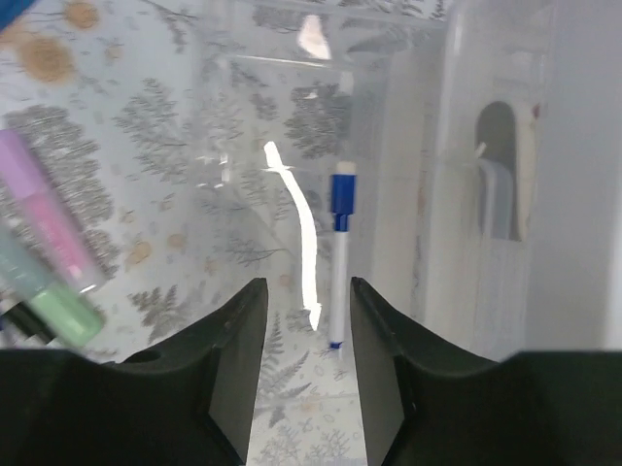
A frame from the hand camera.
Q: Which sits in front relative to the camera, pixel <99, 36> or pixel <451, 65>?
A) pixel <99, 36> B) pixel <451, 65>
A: B
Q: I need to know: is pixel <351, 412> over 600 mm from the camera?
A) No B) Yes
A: A
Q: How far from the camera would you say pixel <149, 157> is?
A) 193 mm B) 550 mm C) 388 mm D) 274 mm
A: D
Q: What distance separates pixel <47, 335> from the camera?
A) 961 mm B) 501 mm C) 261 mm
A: C
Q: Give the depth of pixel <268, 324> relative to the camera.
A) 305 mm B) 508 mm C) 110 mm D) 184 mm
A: A
